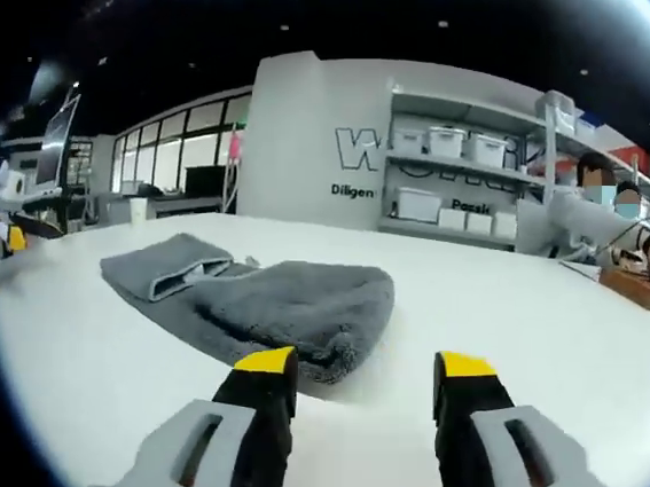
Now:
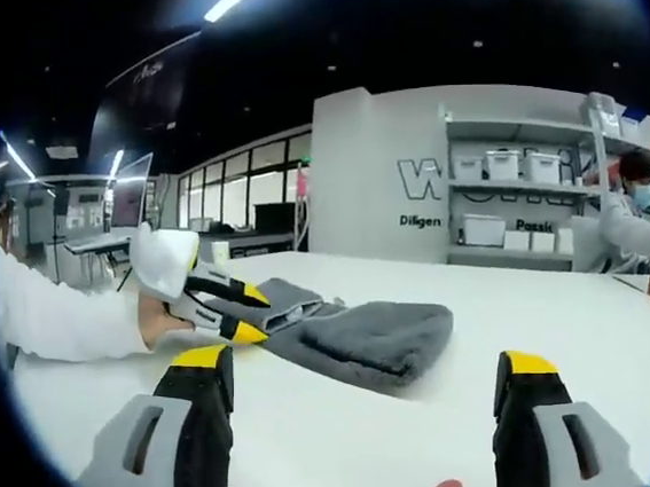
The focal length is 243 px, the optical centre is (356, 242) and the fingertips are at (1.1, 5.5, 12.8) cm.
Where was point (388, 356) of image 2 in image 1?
[307, 336]
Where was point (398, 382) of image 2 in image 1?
[323, 376]
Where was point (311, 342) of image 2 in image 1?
[203, 310]
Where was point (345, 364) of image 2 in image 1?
[245, 345]
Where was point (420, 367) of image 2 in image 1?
[355, 352]
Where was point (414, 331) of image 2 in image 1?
[344, 301]
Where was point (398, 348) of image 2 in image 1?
[323, 324]
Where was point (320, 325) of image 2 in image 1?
[219, 288]
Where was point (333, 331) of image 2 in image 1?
[236, 297]
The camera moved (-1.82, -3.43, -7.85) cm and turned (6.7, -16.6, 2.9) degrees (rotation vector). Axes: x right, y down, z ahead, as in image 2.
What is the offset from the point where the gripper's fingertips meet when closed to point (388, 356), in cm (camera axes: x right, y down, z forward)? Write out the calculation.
Same point in image 1: (307, 336)
Lens distortion: too large to triangulate
Depth by eye ≈ 22.3 cm
Right of the camera ≈ 3.1 cm
Down from the camera ≈ 11.5 cm
From the fingertips = (right, down, depth) - fingertips = (3.1, 11.5, 22.3) - (1.1, 5.5, 12.8) = (2.0, 6.0, 9.5) cm
Would the fingertips close on that exact spot? no
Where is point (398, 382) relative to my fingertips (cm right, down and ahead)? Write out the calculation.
Same point in image 1: (323, 376)
Lens distortion: too large to triangulate
Depth by eye ≈ 20.2 cm
Right of the camera ≈ 3.9 cm
Down from the camera ≈ 13.4 cm
From the fingertips = (right, down, depth) - fingertips = (3.9, 13.4, 20.2) - (1.1, 5.5, 12.8) = (2.8, 7.9, 7.4) cm
Would the fingertips close on that exact spot? no
